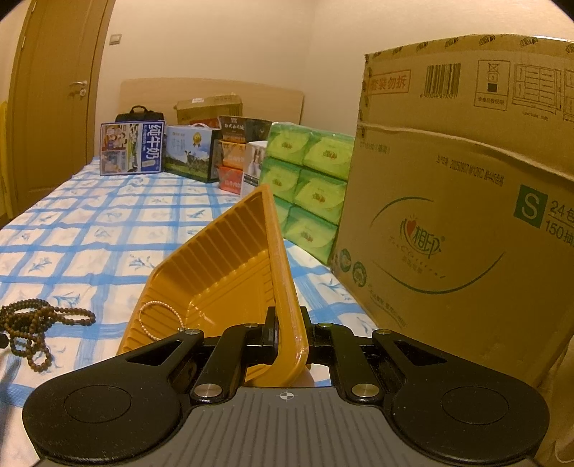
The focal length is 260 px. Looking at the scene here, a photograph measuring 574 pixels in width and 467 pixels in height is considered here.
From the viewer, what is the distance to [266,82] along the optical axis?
169.9cm

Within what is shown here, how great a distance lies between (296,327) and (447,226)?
0.22m

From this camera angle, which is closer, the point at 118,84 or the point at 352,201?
the point at 352,201

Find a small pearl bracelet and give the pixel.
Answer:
(158, 316)

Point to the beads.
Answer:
(32, 323)

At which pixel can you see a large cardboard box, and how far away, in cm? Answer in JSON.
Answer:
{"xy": [459, 215], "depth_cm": 22.8}

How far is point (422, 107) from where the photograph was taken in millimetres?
258

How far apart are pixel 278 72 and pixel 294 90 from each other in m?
0.19

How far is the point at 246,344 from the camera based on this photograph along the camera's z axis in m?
0.09

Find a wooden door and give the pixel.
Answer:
[53, 107]

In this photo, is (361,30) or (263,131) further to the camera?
(361,30)

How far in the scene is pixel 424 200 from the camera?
27.4cm

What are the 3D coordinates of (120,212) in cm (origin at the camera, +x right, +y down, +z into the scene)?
(-43.7, -9.3, 60.4)

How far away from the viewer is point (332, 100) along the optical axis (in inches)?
59.26

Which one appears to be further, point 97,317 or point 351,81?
point 351,81

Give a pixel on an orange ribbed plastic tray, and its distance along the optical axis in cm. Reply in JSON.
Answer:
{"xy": [222, 266], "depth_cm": 35.4}

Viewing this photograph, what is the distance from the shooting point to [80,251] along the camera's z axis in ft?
1.35

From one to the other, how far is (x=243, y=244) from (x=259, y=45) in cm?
189.8

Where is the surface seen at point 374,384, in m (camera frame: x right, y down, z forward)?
(0.021, 0.033, 0.056)

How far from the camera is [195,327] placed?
0.30 meters

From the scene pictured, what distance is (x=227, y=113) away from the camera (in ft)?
4.95

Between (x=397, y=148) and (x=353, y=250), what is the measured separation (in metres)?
0.18
